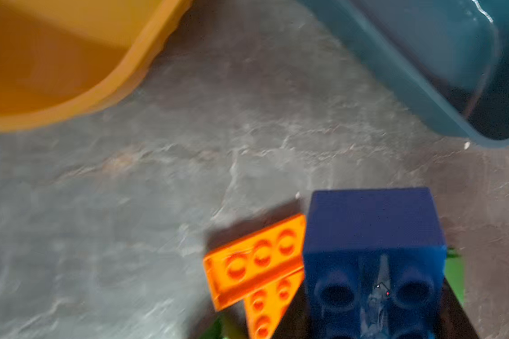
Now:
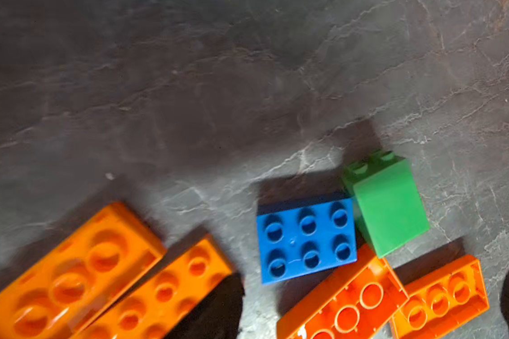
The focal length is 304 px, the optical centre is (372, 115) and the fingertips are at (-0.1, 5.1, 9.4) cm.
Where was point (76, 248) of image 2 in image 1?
[274, 233]
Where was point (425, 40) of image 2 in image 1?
[479, 182]
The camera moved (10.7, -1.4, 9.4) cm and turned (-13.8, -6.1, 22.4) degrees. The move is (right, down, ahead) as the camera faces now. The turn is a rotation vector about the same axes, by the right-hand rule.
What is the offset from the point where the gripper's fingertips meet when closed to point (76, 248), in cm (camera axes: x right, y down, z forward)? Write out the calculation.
Match in image 1: (274, 233)
Lens distortion: small
With the camera's turn undone = (274, 233) rotated by (13.8, 6.1, -22.4) degrees = (347, 174)
Shift in x = 347 - 76 = 271 px
Pixels from centre = 347 - 372 = -25 px
Depth = (focal length * move right - pixels from centre * move ahead) / shift = (304 * 10.7 - (-25) * 9.4) / 271 = (3252.8 - (-235)) / 271 = 3487.8 / 271 = 12.9 cm
Right of the camera ≈ -12.6 cm
Down from the camera ≈ 5.2 cm
Offset = (right, down, depth) - fingertips = (-12.6, 5.2, 12.9) - (-0.1, 5.1, 9.4) = (-12.5, 0.1, 3.5) cm
Between the fingers? no
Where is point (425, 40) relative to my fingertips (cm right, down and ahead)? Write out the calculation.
Match in image 1: (479, 182)
Lens distortion: small
With the camera's turn undone = (479, 182) rotated by (13.8, 6.1, -22.4) degrees = (519, 57)
Shift in x = 519 - 425 = 94 px
Pixels from centre = 519 - 372 = 147 px
Depth = (focal length * move right - pixels from centre * move ahead) / shift = (304 * 10.7 - 147 * 9.4) / 94 = (3252.8 - 1381.8) / 94 = 1871 / 94 = 19.9 cm
Right of the camera ≈ 3.5 cm
Down from the camera ≈ -4.6 cm
Offset = (right, down, depth) - fingertips = (3.5, -4.6, 19.9) - (-0.1, 5.1, 9.4) = (3.6, -9.7, 10.5) cm
Between the fingers? no
